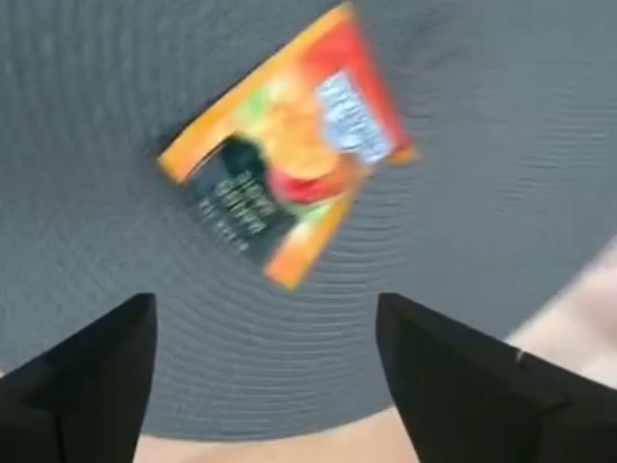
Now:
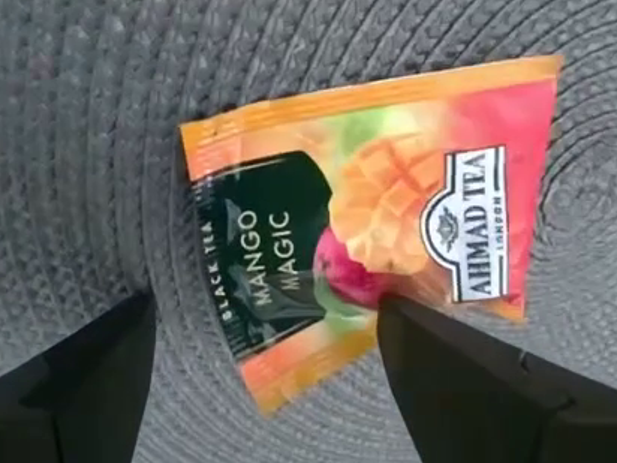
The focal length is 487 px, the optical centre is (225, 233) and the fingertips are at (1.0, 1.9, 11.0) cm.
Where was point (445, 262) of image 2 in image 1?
[349, 150]
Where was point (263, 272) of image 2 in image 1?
[251, 211]
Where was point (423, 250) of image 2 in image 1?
[332, 150]
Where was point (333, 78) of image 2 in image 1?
[229, 82]
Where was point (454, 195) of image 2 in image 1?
[331, 110]
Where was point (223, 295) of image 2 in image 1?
[235, 237]
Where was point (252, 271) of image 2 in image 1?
[243, 214]
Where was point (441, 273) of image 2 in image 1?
[350, 157]
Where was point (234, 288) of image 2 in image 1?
[238, 230]
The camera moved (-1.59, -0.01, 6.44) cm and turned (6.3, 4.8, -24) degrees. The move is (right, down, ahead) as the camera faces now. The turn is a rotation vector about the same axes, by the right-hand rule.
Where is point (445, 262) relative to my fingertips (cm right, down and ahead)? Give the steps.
Same point in image 1: (349, 150)
Lens distortion: small
With the camera's turn undone = (349, 150) rotated by (-6.3, -4.8, 24) degrees = (318, 251)
Parallax in x = 318 − 445 = -127 px
Pixels from centre = 318 − 225 = 93 px
Depth = (focal length × move right − pixels from centre × move ahead) ÷ parallax = (487 × (-1.59) − 93 × 6.44) ÷ (-127) = (-774.33 − 598.92) ÷ (-127) = -1373.25 ÷ (-127) = 10.8 cm
Right of the camera = (x − centre x) × depth ÷ focal length = (445 − 225) × 10.8 ÷ 487 = 4.9 cm
Down from the camera = (y − centre y) × depth ÷ focal length = (262 − 233) × 10.8 ÷ 487 = 0.6 cm
From the fingertips = (right, down, depth) − fingertips = (4.9, 0.6, 10.8) − (1.0, 1.9, 11.0) = (3.9, -1.3, -0.2) cm
Between the fingers? maybe
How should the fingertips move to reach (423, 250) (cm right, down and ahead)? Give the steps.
Same point in image 1: (332, 150)
Lens distortion: small
With the camera's turn undone = (332, 150) rotated by (-6.3, -4.8, 24) degrees = (303, 245)
Parallax in x = 303 − 423 = -120 px
Pixels from centre = 303 − 225 = 78 px
Depth = (focal length × move right − pixels from centre × move ahead) ÷ parallax = (487 × (-1.59) − 78 × 6.44) ÷ (-120) = (-774.33 − 502.32) ÷ (-120) = -1276.65 ÷ (-120) = 10.6 cm
Right of the camera = (x − centre x) × depth ÷ focal length = (423 − 225) × 10.6 ÷ 487 = 4.3 cm
Down from the camera = (y − centre y) × depth ÷ focal length = (250 − 233) × 10.6 ÷ 487 = 0.4 cm
From the fingertips = (right, down, depth) − fingertips = (4.3, 0.4, 10.6) − (1.0, 1.9, 11.0) = (3.3, -1.5, -0.4) cm
Between the fingers? maybe
